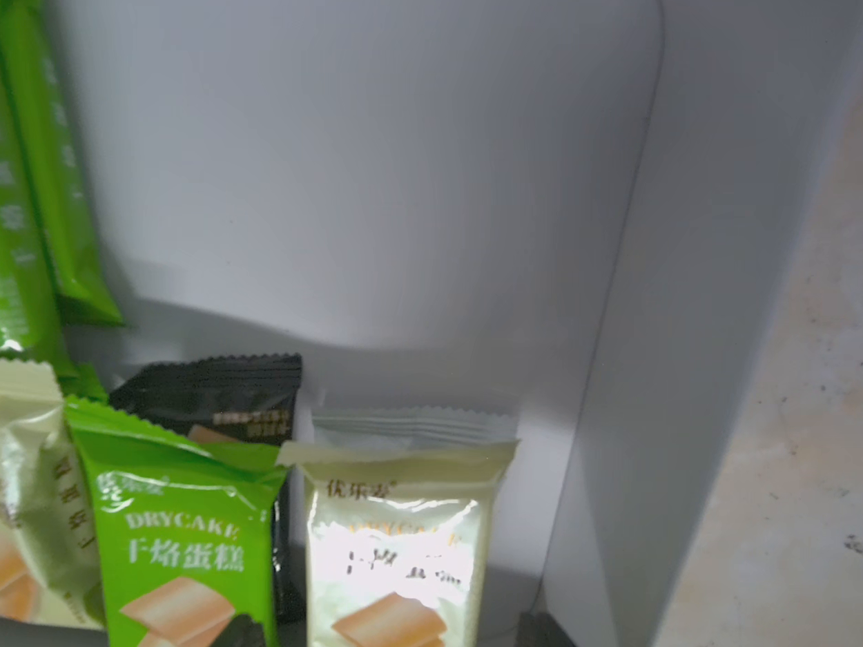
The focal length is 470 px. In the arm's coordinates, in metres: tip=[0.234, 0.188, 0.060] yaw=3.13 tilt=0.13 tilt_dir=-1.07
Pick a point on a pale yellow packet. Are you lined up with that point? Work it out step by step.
Pale yellow packet: pixel (393, 547)
Where the gripper would land: (400, 567)
Gap right in the image ≈ -0.002 m
Gap up in the image ≈ 0.004 m
Image right, in the arm's axes = (cos(yaw), sin(yaw)) = (cos(3.13), sin(3.13)) = (-1.000, 0.012)
Image up, in the arm's axes = (-sin(yaw), cos(yaw)) = (-0.012, -1.000)
Move = gap right × image right + gap up × image up = -0.002 × (-1.000, 0.012) + 0.004 × (-0.012, -1.000) = (0.002, -0.004) m
Target = tip + move = (0.234, 0.188) + (0.002, -0.004) = (0.236, 0.184) m
Distance to move = √(0.002² + (-0.004)²) = 0.004 m
Lined up (within 0.02 m)? 0.004 < 0.02, so yes
